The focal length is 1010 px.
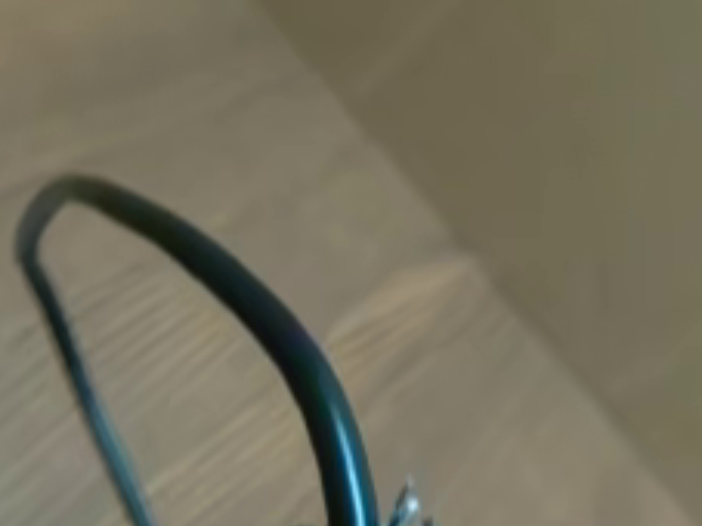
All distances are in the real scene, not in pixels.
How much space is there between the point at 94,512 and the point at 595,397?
21.39 inches

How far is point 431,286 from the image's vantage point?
0.892m

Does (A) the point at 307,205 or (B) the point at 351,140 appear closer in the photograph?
(A) the point at 307,205

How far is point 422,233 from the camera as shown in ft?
3.052

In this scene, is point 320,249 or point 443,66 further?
point 443,66

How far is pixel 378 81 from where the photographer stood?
0.950 metres

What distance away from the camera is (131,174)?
2.396 ft

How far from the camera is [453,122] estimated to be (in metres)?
0.927

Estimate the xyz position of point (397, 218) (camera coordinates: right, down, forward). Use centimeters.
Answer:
(4.2, -4.1, 91.7)

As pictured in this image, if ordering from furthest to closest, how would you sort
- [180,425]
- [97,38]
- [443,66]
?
1. [443,66]
2. [97,38]
3. [180,425]

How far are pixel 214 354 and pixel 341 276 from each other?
0.547ft

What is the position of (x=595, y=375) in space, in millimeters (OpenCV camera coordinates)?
(230, 106, 948)

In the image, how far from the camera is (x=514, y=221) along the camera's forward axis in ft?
3.059

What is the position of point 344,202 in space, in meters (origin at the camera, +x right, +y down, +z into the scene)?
(-0.005, -0.053, 0.883)

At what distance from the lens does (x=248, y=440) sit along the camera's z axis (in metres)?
0.660

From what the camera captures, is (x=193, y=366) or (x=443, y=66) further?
(x=443, y=66)

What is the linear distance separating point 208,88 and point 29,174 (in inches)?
8.70

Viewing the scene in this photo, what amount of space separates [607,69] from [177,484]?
0.496 metres

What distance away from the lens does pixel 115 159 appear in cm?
73.2

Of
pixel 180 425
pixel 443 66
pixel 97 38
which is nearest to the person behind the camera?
pixel 180 425

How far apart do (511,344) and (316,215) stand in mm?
222

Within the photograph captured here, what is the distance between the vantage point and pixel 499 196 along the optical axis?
0.931m

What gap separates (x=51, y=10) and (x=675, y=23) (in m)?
0.497
